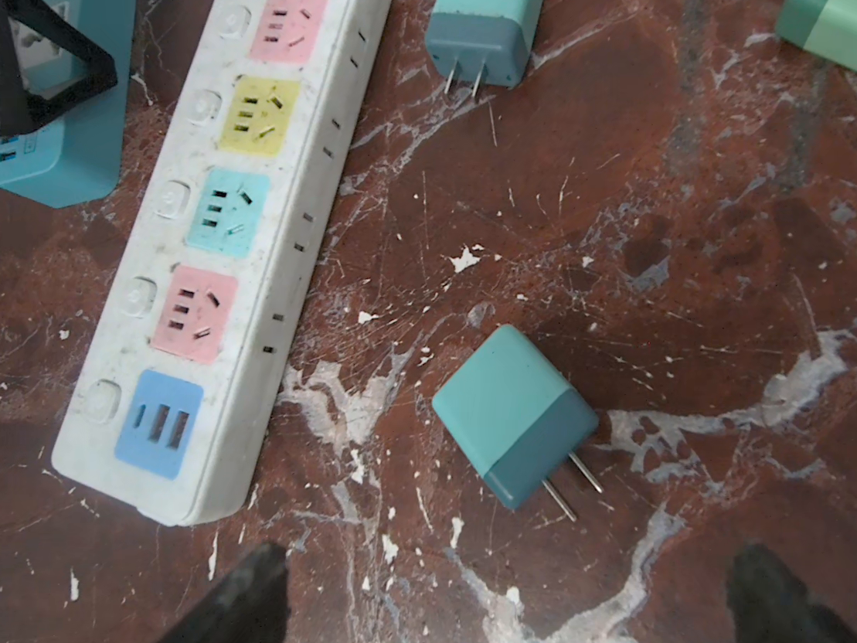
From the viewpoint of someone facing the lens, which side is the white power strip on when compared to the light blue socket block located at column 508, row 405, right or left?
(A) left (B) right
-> (B) right
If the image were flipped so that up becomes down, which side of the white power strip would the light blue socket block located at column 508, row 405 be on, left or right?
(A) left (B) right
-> (B) right
